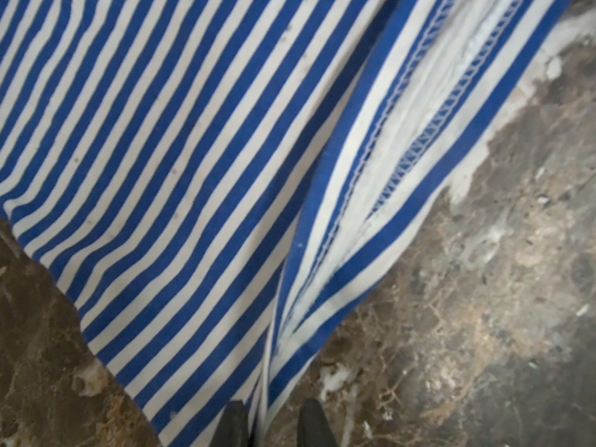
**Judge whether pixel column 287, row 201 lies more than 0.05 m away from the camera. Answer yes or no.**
yes

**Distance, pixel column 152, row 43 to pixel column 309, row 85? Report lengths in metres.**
The direct distance between pixel column 152, row 43 and pixel column 309, row 85 works out to 0.059 m.

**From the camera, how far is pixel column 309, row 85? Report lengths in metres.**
Pixel column 309, row 85 lies at roughly 0.113 m from the camera.

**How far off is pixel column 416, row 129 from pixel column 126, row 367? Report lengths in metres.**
As the crow flies, pixel column 126, row 367 to pixel column 416, row 129 is 0.125 m.

